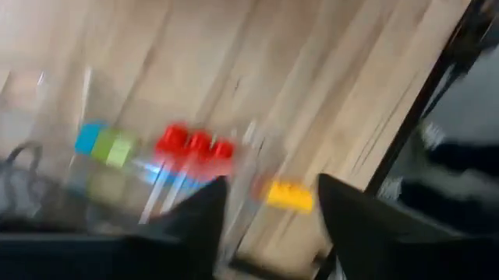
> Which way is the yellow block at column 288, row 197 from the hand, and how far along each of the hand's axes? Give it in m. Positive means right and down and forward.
[0.040, 0.133, 0.203]
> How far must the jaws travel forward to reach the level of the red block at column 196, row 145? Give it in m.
0.218
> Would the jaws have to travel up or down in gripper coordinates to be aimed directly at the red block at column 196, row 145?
down
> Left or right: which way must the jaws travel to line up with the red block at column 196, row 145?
left
